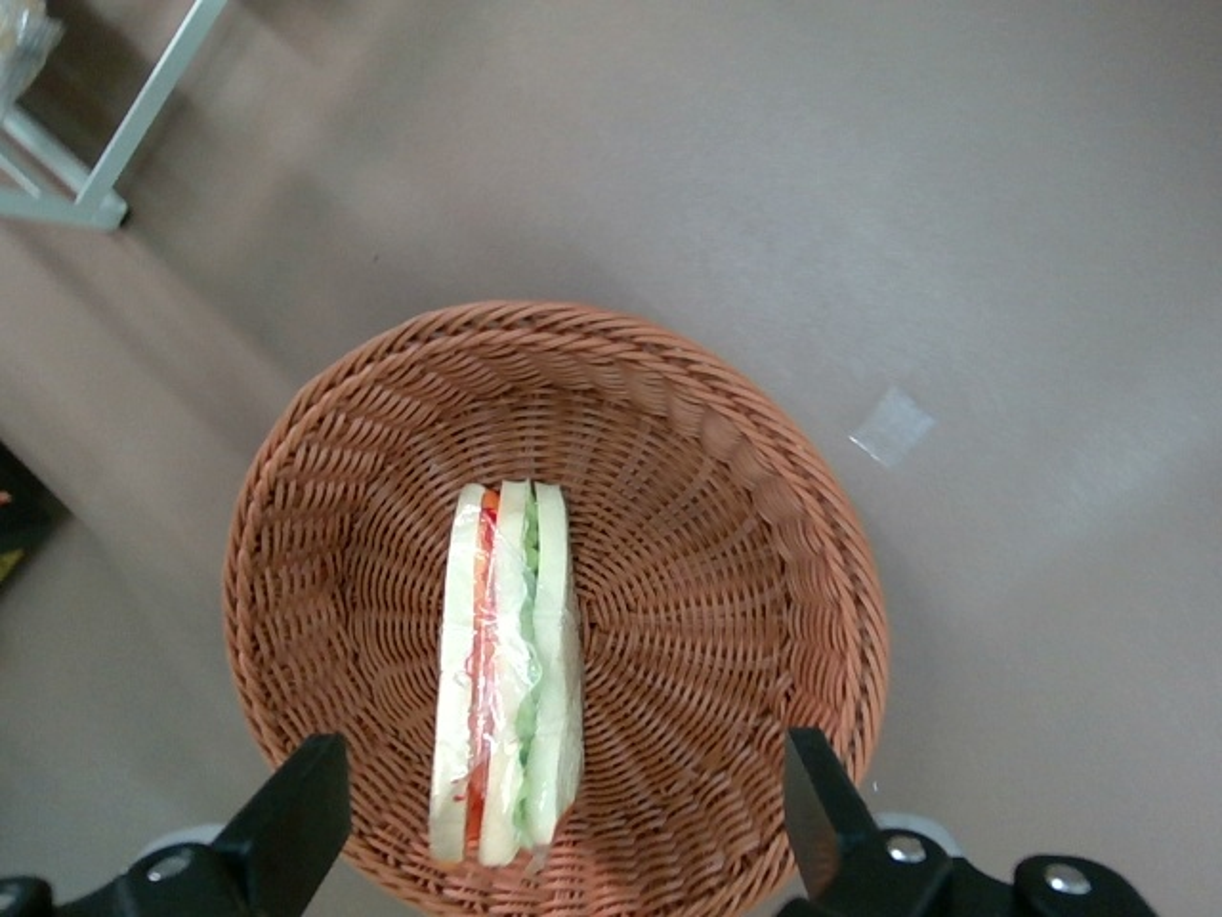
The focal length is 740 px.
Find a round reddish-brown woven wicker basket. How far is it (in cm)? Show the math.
Pixel: (764, 554)
Opposite edges: (224, 609), (883, 609)
Apparent size = 883 - 224 = 659 px
Actual size ≈ 29.0 cm
Depth = focal length * actual size / apparent size = 740 * 29.0 / 659 = 32.6 cm
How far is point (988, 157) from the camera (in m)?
0.306
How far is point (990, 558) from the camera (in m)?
0.336
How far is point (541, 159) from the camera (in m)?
0.334
